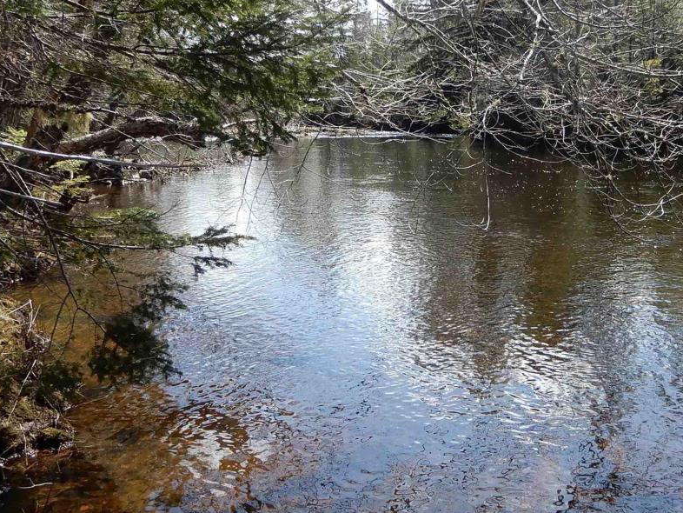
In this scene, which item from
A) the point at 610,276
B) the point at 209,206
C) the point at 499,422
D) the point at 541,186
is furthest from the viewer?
the point at 541,186

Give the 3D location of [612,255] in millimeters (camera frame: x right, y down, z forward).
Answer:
(4216, -13, 11546)

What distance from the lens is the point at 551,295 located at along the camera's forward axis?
388 inches

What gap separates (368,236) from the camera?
44.4 ft

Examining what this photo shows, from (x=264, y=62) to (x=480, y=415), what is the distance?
400 cm

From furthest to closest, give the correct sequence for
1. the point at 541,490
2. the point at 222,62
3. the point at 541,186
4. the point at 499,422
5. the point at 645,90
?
the point at 541,186
the point at 499,422
the point at 541,490
the point at 645,90
the point at 222,62

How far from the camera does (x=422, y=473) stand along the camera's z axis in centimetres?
571

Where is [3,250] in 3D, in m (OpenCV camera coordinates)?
(-1.81, -0.05, 4.55)

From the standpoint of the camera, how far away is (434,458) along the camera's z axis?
5.93 m

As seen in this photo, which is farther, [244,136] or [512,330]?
[512,330]

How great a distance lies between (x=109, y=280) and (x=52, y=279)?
0.76 meters

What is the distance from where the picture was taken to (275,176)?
69.3 ft

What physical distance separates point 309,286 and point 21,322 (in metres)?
4.29

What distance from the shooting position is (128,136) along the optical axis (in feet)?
31.9

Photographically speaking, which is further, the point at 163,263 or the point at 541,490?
the point at 163,263

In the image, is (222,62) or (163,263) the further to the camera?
(163,263)

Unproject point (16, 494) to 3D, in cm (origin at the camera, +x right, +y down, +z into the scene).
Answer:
(-202, 149, 540)

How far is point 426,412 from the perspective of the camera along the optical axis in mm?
6776

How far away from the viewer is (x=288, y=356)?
8262 mm

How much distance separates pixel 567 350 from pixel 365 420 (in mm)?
2565

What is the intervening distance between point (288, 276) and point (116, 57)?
7.15 m

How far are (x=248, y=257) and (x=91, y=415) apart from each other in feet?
18.7

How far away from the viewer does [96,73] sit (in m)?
4.17
